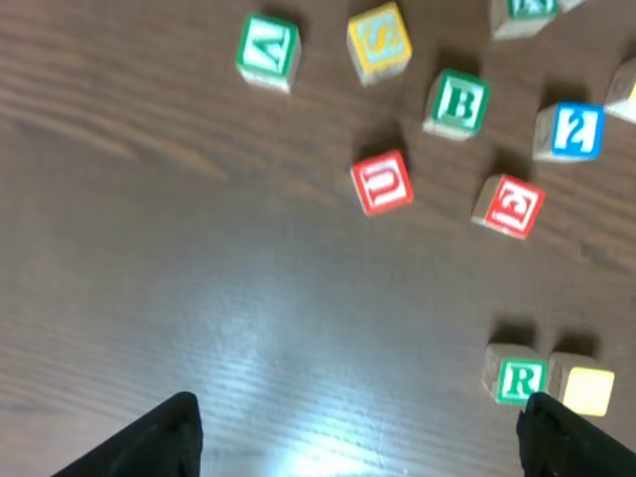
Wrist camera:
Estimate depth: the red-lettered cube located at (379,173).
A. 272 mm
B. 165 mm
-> A. 272 mm
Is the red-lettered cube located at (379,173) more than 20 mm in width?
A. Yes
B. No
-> A. Yes
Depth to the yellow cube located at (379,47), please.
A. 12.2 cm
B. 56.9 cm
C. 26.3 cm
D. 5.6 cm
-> C. 26.3 cm
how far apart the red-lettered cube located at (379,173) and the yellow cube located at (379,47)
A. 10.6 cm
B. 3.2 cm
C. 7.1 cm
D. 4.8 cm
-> C. 7.1 cm
